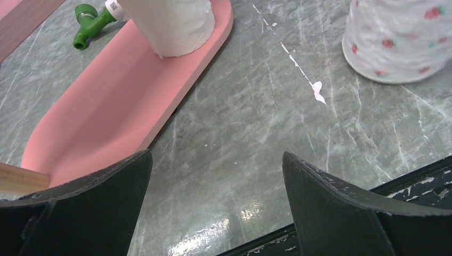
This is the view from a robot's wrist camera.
**Question:** Starting at the wooden post near column 22, row 181 in the picture, which direction, left or right, leads horizontally to the white roll near column 175, row 22?
**Answer:** right

**Question:** Scanning the photo bottom row first and moving up, which gets encountered earlier, the wooden post near column 22, row 181 or the white roll near column 175, row 22?
**Answer:** the wooden post

**Question:** If the arms must not cross, with one working from the image's left and the other from its right, which object goes to the left arm, the wooden post near column 22, row 181 or the white roll near column 175, row 22?
**Answer:** the wooden post

